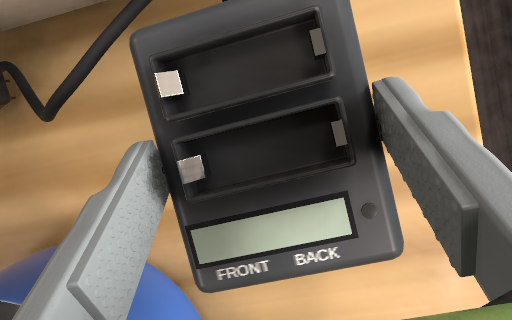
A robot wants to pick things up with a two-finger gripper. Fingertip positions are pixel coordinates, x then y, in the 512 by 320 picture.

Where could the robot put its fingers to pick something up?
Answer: [[136, 101], [357, 25]]

